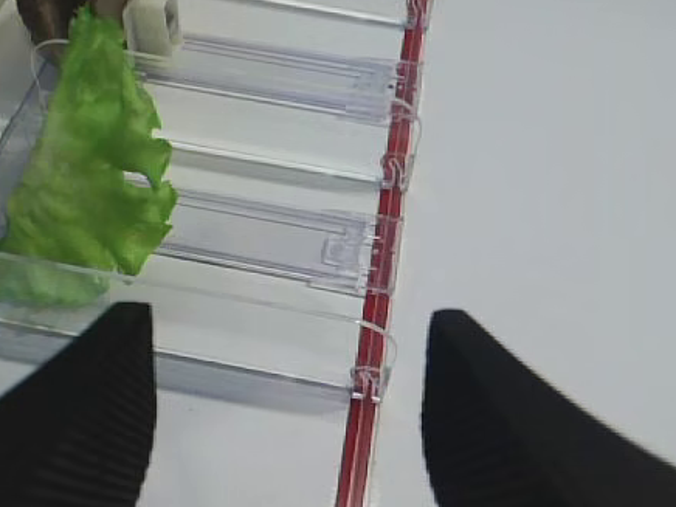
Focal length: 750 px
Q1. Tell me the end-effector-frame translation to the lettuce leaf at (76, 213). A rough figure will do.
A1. 0.08 m left, 0.05 m down, 0.16 m forward.

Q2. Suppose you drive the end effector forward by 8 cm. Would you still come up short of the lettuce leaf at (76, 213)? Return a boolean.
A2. True

